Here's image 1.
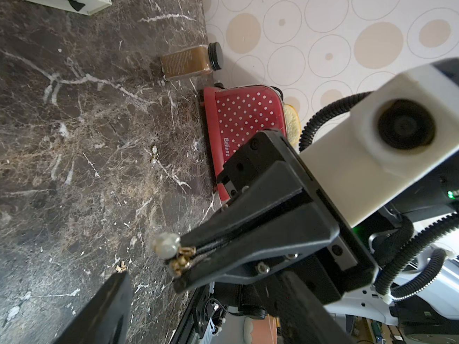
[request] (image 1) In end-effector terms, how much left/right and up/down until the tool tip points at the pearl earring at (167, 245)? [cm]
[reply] 1.4 centimeters left / 1.5 centimeters up.
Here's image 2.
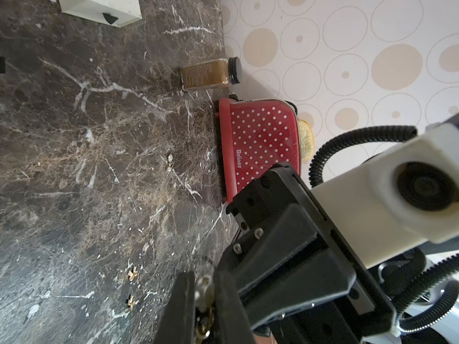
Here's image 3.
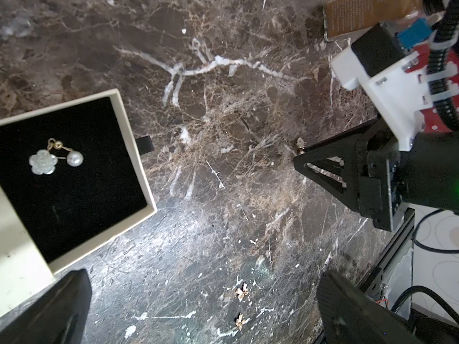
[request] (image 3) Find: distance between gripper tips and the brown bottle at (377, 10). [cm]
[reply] ~29.9 centimeters.
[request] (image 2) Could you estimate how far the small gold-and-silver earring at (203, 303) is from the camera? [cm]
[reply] ~8.9 centimeters.
